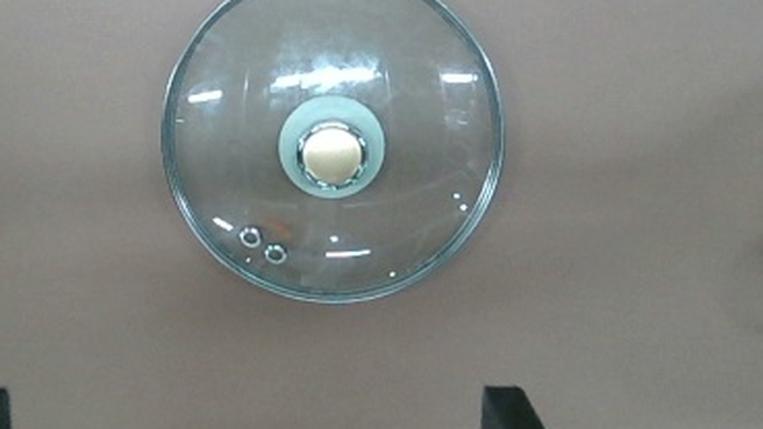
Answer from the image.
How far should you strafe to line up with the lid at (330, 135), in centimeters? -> right by 3.1
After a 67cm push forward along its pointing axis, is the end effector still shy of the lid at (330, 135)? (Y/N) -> N.
